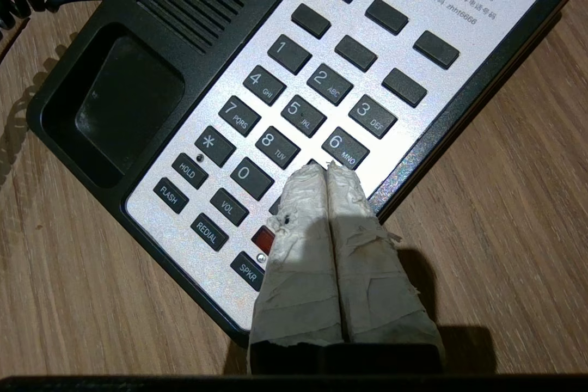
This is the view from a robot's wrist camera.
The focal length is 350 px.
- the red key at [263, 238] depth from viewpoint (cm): 13
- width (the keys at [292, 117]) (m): 0.01
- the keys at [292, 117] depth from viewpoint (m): 0.13
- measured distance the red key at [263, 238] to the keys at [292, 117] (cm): 5
